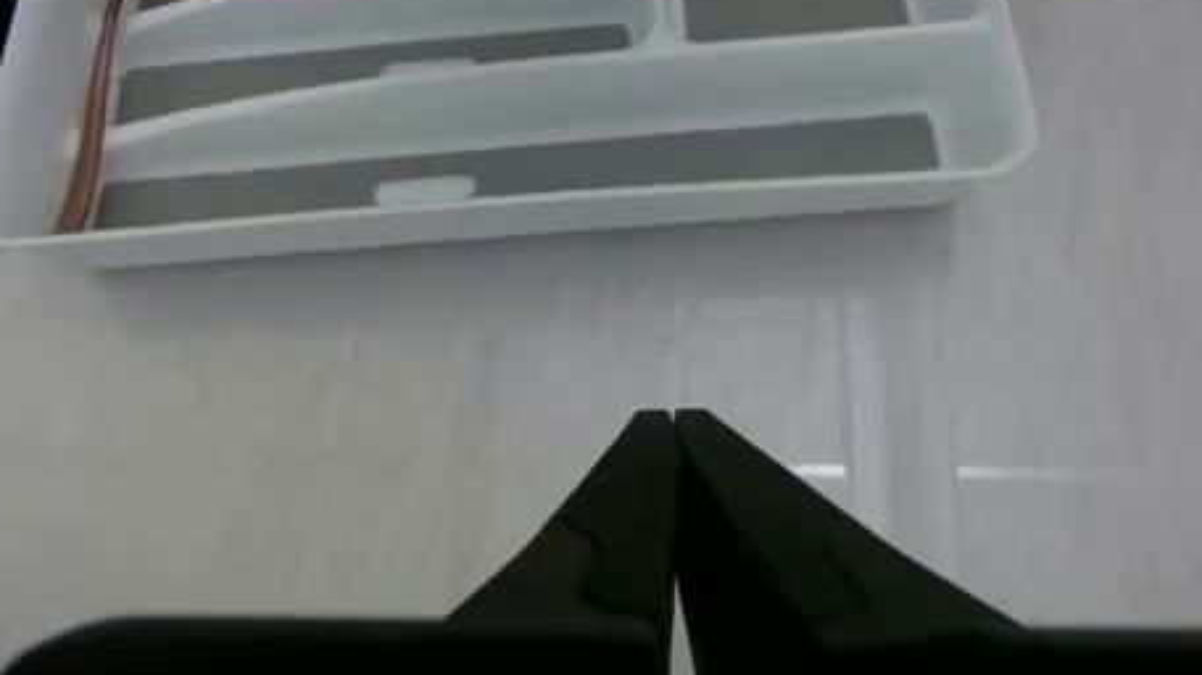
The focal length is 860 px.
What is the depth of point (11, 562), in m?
0.315
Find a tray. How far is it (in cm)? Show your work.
Pixel: (723, 61)
Edge pixels: (11, 39), (1013, 39)
Size in the image = 1013 - 11 = 1002 px
True size ≈ 39.1 cm
Depth = focal length * true size / size in the image = 860 * 39.1 / 1002 = 33.6 cm
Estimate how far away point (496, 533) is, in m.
0.302
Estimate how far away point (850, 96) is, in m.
0.339
